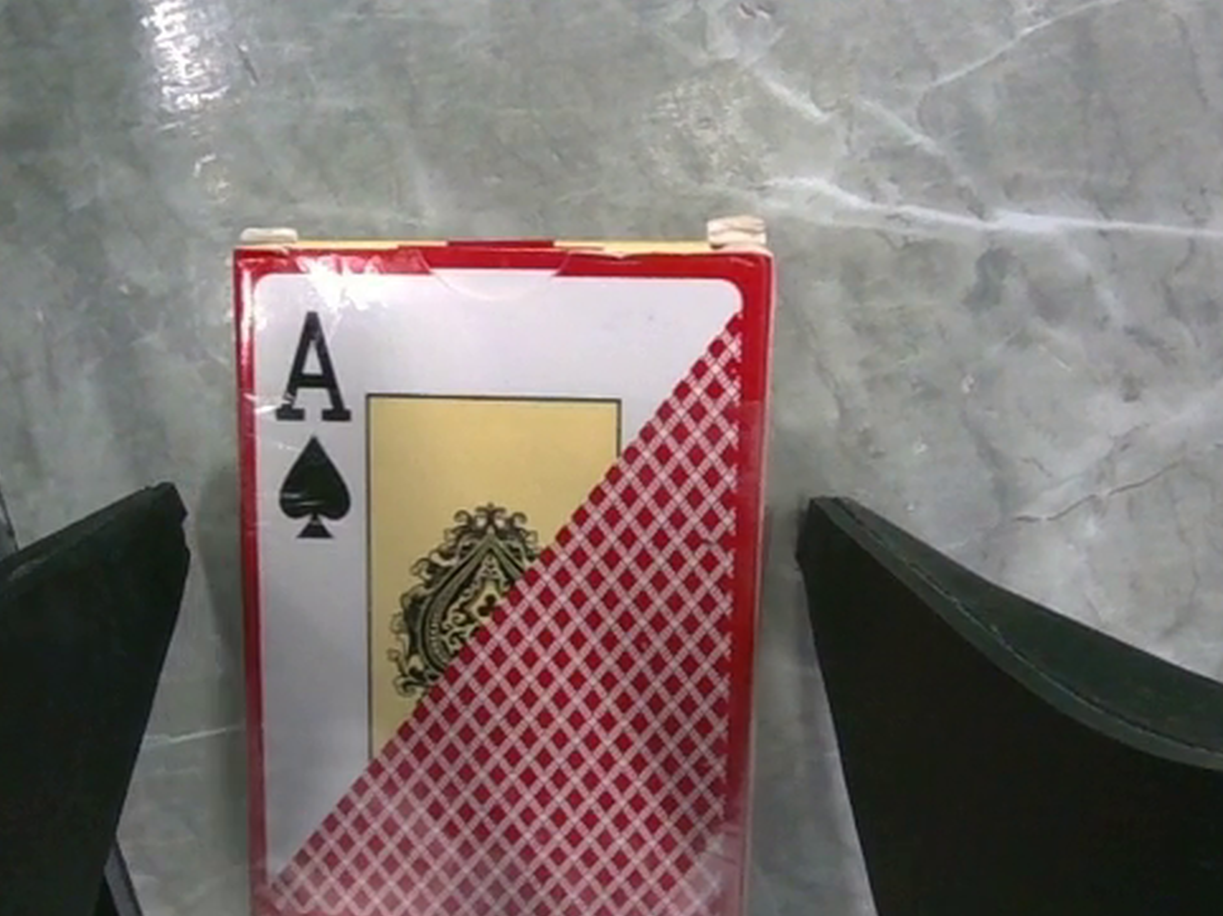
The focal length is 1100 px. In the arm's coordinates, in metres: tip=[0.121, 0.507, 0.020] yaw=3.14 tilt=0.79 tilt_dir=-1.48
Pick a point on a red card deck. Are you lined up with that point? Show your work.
Red card deck: at (506, 389)
Where the gripper would land if lowered vertically: (487, 521)
Offset right in the picture: about 0.005 m
Offset up in the picture: about 0.019 m
Picture right, in the arm's axes = (cos(yaw), sin(yaw)) = (cos(3.14), sin(3.14)) = (-1.000, 0.002)
Picture up, in the arm's axes = (-sin(yaw), cos(yaw)) = (-0.002, -1.000)
Move = offset right * picture right + offset up * picture up = 0.005 * (-1.000, 0.002) + 0.019 * (-0.002, -1.000) = (-0.005, -0.019) m
Target = tip + move = (0.121, 0.507) + (-0.005, -0.019) = (0.116, 0.488) m
Distance to move = sqrt((-0.005)^2 + (-0.019)^2) = 0.01965 m
Lined up (within 0.02 m)? 0.01965 < 0.02, so yes
